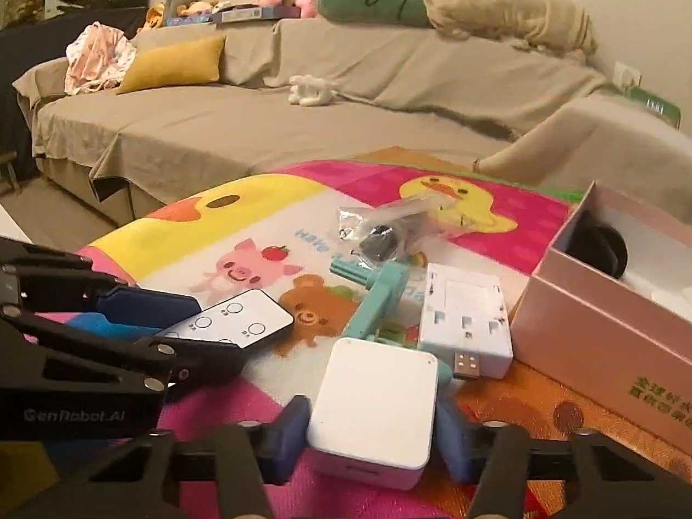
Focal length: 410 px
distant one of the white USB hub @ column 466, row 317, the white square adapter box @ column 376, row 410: the white USB hub
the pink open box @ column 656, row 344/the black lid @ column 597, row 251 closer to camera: the pink open box
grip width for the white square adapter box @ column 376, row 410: 1.5 inches
